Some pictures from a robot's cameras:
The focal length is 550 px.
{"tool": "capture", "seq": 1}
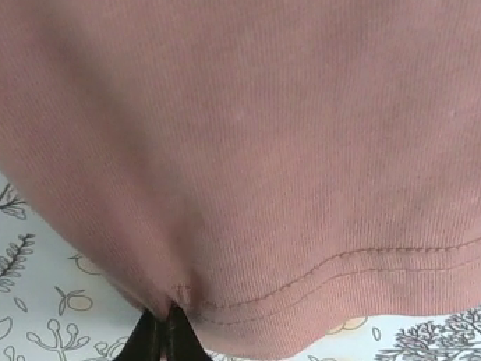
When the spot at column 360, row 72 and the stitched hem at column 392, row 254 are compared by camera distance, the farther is the stitched hem at column 392, row 254.
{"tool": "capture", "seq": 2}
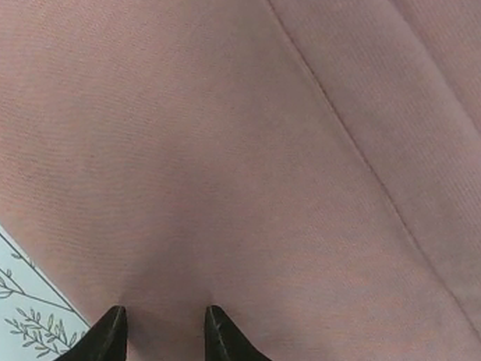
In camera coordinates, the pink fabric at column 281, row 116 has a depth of 127mm.
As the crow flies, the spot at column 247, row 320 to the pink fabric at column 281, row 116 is 55mm.
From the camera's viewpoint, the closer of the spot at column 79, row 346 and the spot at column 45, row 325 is the spot at column 79, row 346.
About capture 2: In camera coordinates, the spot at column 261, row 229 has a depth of 136mm.
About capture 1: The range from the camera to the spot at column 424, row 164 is 122mm.
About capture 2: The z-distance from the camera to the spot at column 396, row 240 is 133mm.
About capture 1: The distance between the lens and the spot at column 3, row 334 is 144mm.
